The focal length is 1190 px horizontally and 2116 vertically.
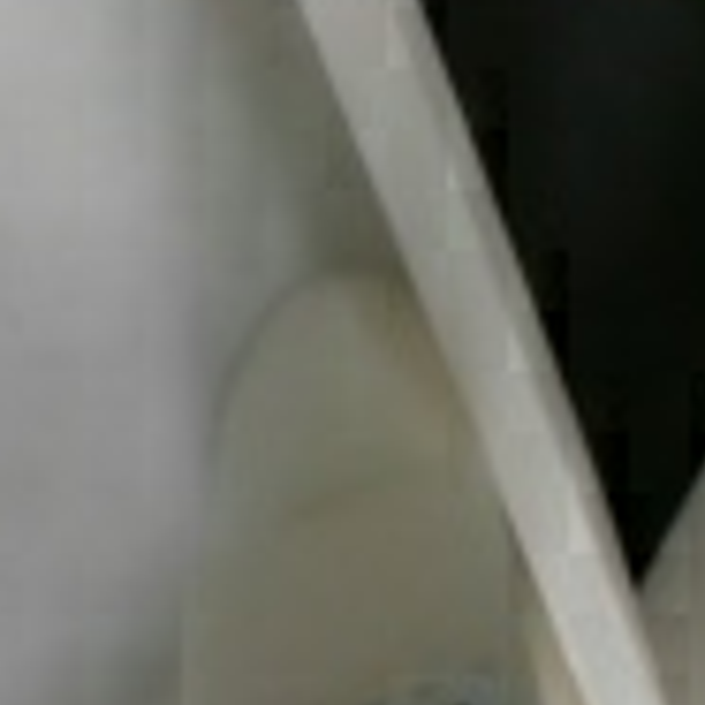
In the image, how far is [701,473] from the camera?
152mm

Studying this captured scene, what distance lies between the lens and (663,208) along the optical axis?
142mm

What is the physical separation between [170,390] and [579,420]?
0.166 ft

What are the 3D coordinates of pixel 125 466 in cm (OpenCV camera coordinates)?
(-2.7, 0.8, 14.4)

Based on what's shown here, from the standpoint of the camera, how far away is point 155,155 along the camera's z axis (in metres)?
0.134

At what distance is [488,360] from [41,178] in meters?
0.051

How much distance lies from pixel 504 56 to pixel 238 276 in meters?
0.033

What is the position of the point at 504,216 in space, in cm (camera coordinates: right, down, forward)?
(1.8, -0.9, 14.2)

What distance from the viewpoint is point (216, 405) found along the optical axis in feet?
0.467

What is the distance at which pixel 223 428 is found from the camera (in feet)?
0.462

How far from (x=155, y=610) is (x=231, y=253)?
2.9cm

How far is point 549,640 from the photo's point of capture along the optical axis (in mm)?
147

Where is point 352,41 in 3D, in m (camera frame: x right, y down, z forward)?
(0.000, -0.018, 0.124)

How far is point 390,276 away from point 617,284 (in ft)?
0.091

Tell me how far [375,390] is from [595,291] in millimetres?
31

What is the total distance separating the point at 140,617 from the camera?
0.491 ft

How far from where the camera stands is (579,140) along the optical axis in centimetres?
14.0

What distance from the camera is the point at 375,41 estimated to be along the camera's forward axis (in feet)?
0.405
